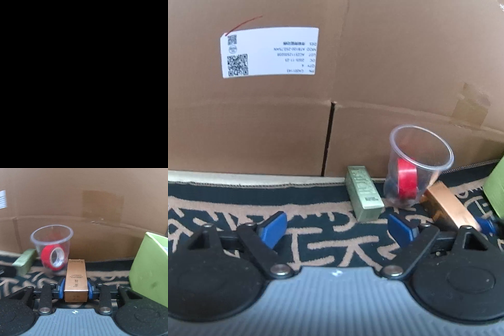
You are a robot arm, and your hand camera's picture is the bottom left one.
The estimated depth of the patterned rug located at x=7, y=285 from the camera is 5.1 in.
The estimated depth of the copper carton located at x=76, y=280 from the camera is 4.9 in.
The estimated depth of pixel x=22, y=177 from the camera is 5.0 in.
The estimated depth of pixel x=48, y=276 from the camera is 6.7 in.
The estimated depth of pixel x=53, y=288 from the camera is 3.8 in.
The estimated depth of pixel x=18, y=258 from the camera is 6.4 in.
